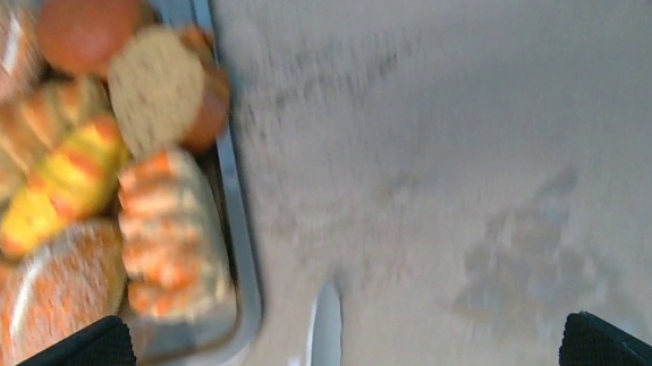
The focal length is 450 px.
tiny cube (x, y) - No tiny cube in view
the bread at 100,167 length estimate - 118 mm
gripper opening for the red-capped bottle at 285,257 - Not in frame
